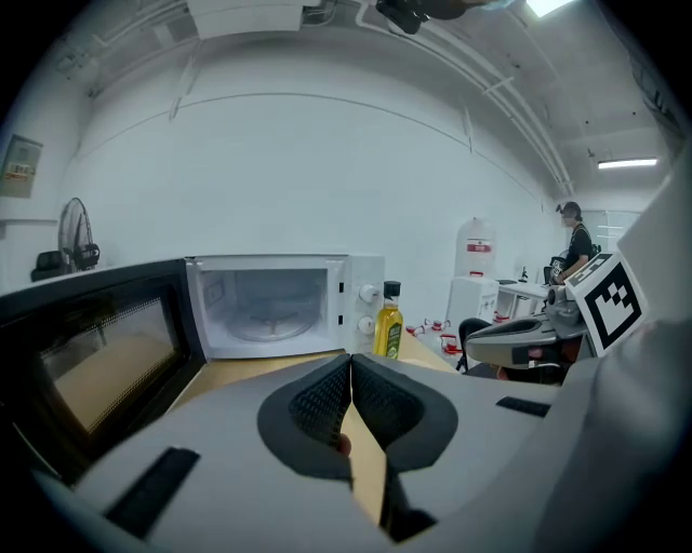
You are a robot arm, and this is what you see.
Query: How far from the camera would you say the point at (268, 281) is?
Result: The point at (268, 281) lies at roughly 21.9 inches from the camera.
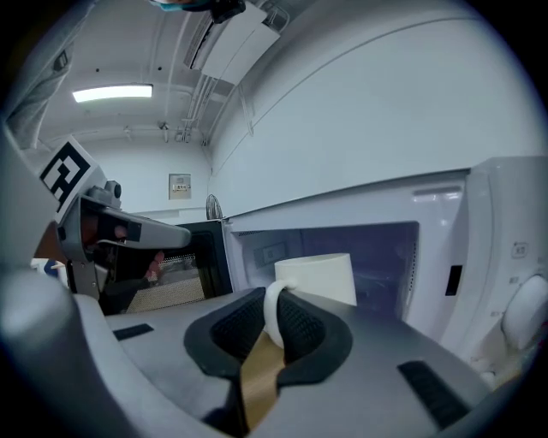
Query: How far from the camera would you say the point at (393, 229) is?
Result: The point at (393, 229) lies at roughly 10.0 inches from the camera.
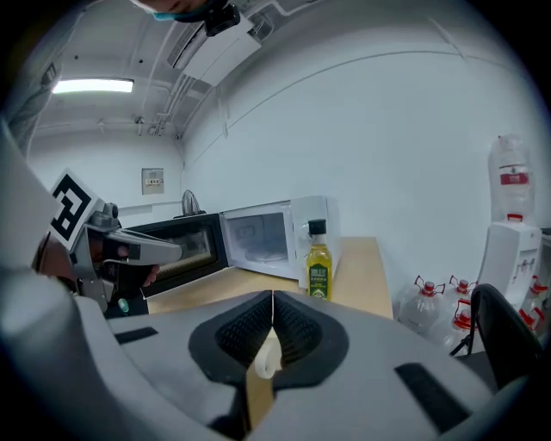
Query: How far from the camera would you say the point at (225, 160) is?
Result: The point at (225, 160) lies at roughly 56.4 inches from the camera.
